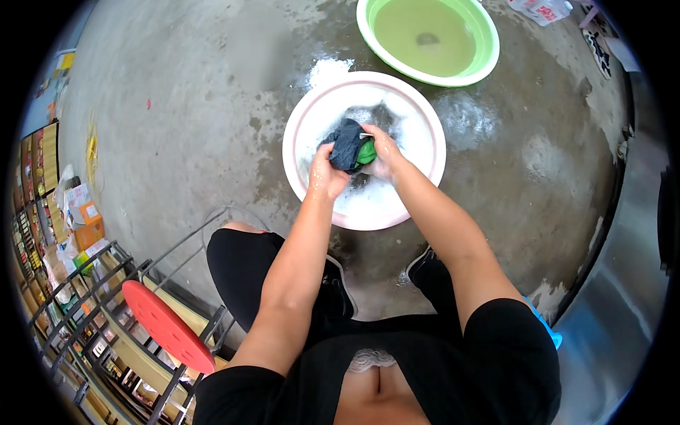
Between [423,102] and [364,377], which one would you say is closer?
[364,377]

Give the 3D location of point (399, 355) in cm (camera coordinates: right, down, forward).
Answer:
(6.8, 16.9, 22.7)

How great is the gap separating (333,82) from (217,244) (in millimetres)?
416

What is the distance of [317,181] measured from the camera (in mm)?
383

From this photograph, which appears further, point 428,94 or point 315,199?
point 428,94

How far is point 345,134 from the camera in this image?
40.2 centimetres

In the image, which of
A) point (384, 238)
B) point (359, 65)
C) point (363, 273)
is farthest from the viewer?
point (363, 273)

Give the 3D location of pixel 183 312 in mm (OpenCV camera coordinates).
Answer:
(-754, 437, 749)

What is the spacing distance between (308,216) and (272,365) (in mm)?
244

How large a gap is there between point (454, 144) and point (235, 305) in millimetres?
686

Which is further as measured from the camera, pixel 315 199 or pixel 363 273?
pixel 363 273

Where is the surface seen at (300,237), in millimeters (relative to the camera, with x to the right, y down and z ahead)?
(-71, 29, 356)

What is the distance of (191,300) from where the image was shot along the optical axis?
1.04 meters

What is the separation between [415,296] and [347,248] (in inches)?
13.17

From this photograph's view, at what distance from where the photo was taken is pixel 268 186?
2.070ft

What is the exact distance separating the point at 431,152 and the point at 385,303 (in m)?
0.57

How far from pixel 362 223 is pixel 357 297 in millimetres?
377

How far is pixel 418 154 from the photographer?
1.479ft

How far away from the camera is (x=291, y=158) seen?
0.46m

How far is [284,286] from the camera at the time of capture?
0.33m

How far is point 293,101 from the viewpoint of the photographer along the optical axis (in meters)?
0.53

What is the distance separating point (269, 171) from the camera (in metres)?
0.61

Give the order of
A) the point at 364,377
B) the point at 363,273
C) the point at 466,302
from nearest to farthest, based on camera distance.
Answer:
the point at 364,377, the point at 466,302, the point at 363,273
